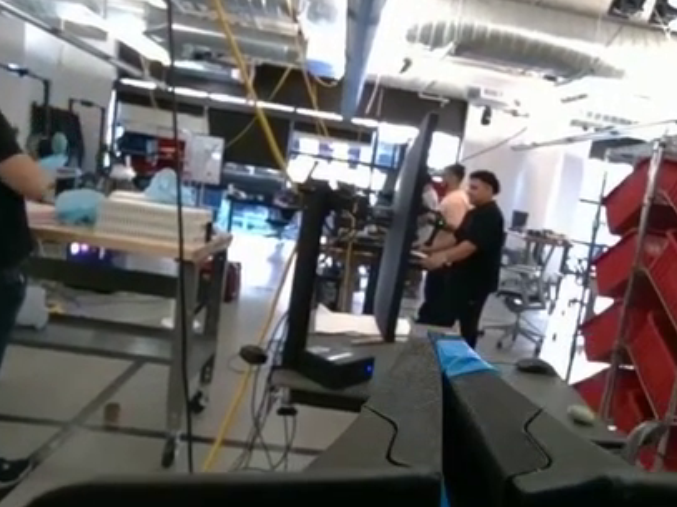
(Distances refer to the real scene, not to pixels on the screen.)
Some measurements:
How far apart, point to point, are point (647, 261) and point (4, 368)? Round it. Roughly 359 cm.
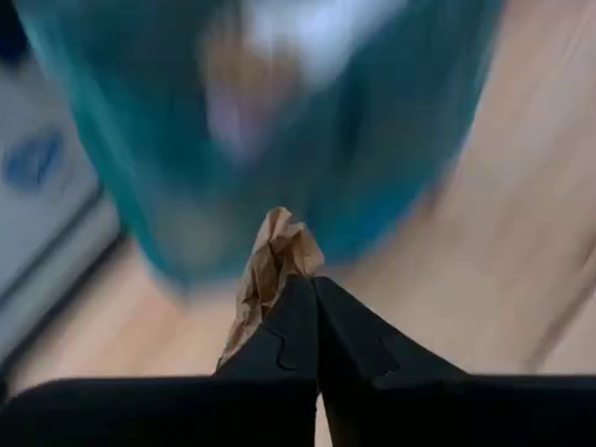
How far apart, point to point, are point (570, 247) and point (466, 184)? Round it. Roughly 9 cm.
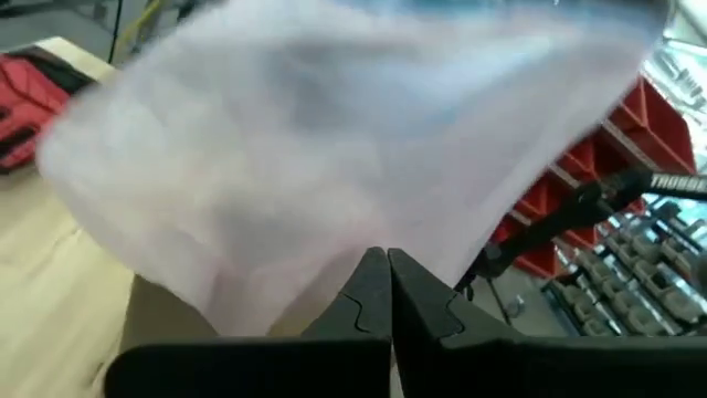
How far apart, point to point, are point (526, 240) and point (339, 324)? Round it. Roughly 78 cm.
